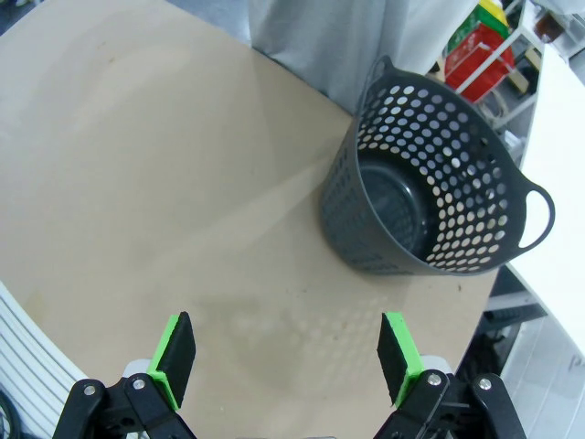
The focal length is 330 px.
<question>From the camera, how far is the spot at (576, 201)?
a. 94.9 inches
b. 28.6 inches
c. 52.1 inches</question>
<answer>b. 28.6 inches</answer>
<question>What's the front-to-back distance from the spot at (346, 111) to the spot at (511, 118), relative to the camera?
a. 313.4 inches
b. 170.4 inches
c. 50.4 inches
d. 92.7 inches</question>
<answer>c. 50.4 inches</answer>
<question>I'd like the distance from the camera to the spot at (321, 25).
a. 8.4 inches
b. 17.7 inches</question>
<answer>b. 17.7 inches</answer>
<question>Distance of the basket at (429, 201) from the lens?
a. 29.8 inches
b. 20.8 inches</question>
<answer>b. 20.8 inches</answer>
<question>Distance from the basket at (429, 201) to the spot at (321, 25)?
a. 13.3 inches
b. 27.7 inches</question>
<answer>a. 13.3 inches</answer>
